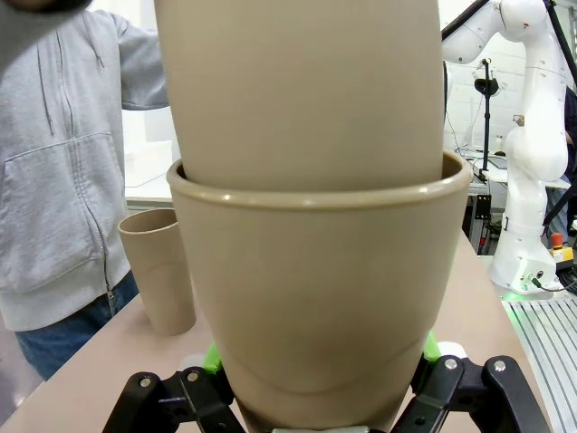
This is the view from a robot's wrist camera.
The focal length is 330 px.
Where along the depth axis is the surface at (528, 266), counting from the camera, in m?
Estimated at 0.662 m.
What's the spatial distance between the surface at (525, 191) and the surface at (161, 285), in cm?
The distance is about 79.5 cm.
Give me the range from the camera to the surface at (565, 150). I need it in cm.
It's roughly 53.0 cm from the lens.
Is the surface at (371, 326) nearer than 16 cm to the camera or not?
yes
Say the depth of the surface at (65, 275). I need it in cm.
Depth: 43.9 cm.
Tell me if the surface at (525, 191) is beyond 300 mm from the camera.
yes
